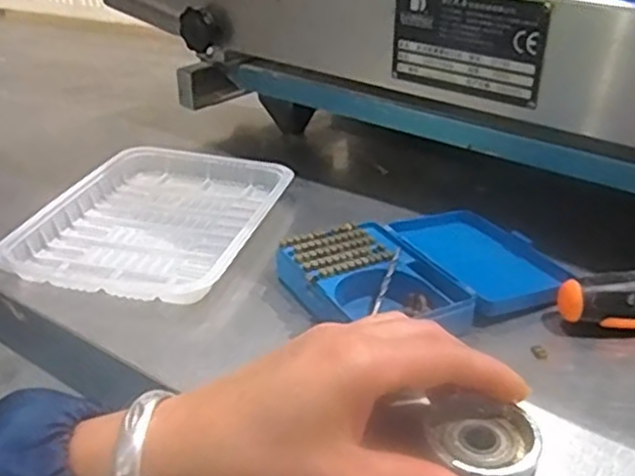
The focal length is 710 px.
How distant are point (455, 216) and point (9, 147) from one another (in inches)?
17.03

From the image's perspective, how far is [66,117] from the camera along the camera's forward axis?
2.315 feet

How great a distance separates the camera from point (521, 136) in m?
0.499

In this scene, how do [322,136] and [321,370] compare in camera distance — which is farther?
[322,136]

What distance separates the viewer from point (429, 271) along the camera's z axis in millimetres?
400

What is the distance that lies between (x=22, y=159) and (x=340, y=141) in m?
0.338

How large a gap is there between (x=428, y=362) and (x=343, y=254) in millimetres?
139

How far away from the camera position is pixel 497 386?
0.292 m

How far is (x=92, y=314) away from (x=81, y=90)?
0.425 m

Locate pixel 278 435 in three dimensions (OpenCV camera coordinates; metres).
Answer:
(-0.014, 0.070, 0.250)

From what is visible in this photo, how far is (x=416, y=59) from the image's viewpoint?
1.646ft

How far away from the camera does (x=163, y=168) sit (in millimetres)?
550

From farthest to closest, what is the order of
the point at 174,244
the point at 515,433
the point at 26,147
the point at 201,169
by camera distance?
the point at 26,147 → the point at 201,169 → the point at 174,244 → the point at 515,433

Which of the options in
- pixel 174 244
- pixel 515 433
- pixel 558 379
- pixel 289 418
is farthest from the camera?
pixel 174 244

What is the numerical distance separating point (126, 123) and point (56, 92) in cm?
11.6

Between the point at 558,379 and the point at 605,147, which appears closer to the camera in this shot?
the point at 558,379

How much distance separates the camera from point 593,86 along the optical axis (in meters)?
0.641

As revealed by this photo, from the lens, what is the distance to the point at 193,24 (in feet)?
2.010

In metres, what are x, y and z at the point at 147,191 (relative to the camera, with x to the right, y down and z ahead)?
(-0.127, -0.035, 0.536)

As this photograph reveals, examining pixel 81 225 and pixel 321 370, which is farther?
pixel 81 225

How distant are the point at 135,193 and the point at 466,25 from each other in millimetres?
264

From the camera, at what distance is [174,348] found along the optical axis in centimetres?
36.5

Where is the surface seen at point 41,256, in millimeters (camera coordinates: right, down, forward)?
(-168, 12, 439)
